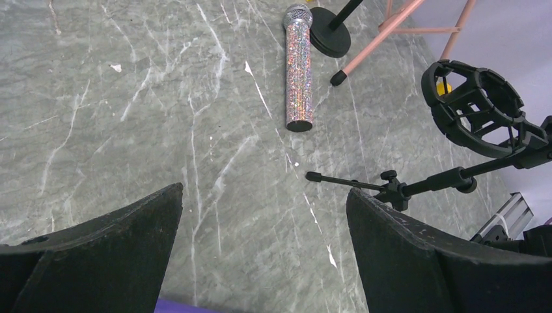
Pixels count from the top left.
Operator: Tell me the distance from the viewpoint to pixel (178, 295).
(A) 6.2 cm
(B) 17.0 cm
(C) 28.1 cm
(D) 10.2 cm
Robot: (C)
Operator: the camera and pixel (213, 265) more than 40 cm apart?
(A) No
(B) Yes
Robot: (A)
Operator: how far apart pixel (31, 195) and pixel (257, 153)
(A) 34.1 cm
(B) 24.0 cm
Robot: (B)
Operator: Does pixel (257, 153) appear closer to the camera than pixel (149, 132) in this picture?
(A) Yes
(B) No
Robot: (B)
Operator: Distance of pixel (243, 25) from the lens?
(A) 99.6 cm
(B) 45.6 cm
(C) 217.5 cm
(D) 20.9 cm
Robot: (B)
